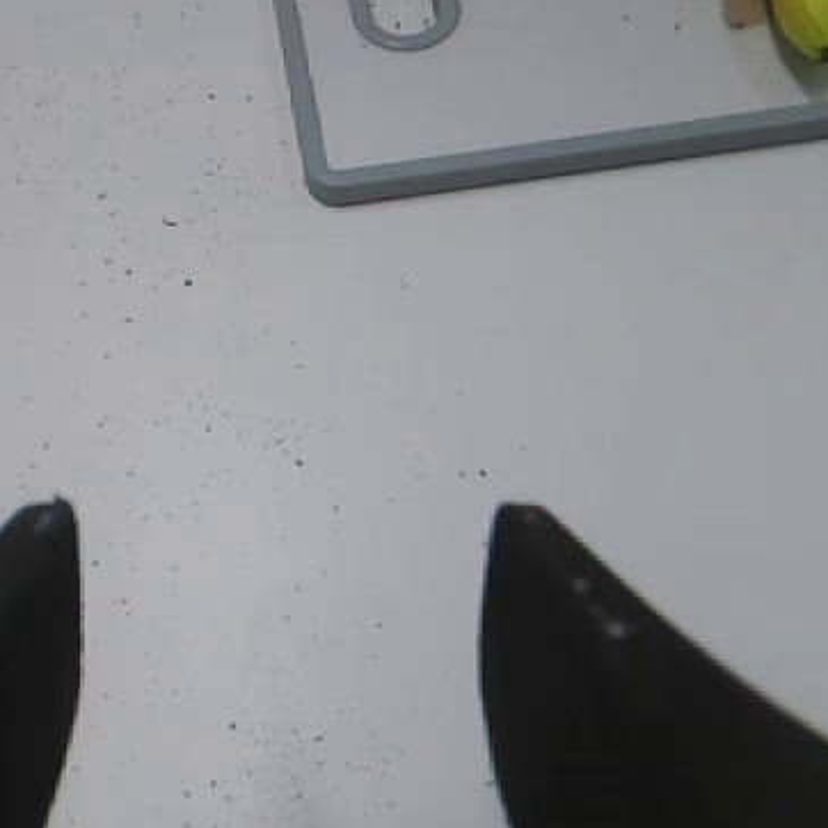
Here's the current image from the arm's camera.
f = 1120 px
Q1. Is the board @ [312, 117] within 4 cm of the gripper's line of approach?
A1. yes

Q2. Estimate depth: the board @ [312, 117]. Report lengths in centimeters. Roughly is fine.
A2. 39 cm

